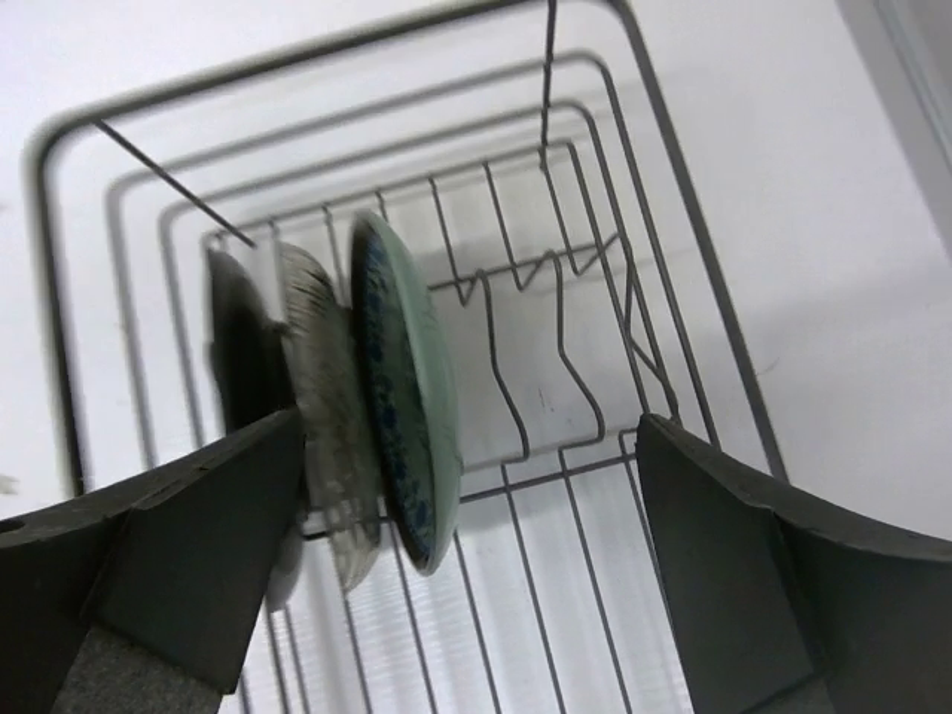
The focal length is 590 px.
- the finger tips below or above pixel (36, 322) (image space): below
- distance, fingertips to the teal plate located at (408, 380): 5.0 centimeters
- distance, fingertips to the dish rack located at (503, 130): 24.2 centimeters
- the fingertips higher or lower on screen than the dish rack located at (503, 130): lower
